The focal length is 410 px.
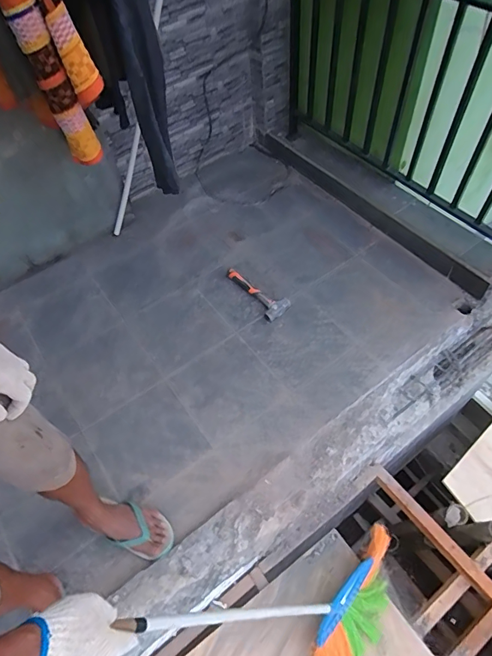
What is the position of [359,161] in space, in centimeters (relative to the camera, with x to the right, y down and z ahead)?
(41.9, -61.5, 153.5)

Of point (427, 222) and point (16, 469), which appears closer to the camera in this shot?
point (16, 469)

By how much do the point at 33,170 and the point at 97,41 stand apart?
66.6cm

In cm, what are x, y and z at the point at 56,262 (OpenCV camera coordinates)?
(-70.8, -24.5, 154.8)

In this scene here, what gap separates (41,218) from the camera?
1472 millimetres

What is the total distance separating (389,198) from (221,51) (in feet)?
2.605

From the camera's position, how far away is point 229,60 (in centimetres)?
154.3

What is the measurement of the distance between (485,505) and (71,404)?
1421 millimetres

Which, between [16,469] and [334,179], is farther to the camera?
[334,179]

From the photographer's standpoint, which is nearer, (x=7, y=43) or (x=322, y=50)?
(x=7, y=43)

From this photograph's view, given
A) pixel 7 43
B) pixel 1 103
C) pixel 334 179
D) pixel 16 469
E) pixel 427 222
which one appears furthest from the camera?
pixel 334 179

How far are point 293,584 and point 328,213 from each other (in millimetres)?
1252

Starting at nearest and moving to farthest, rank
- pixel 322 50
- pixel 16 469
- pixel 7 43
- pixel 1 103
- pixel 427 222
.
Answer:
pixel 16 469, pixel 7 43, pixel 1 103, pixel 322 50, pixel 427 222

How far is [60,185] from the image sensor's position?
142.9 centimetres

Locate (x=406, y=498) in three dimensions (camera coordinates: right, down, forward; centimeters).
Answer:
(47.7, 50.6, 123.0)

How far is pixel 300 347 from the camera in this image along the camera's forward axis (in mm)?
1371

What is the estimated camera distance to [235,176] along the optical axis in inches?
73.03

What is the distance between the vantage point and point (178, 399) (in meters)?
1.309

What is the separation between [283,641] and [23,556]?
0.699 metres

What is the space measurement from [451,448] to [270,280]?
1455 millimetres

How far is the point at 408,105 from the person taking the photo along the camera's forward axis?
1.260m

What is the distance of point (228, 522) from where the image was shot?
1.093 metres

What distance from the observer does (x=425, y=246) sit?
1471mm
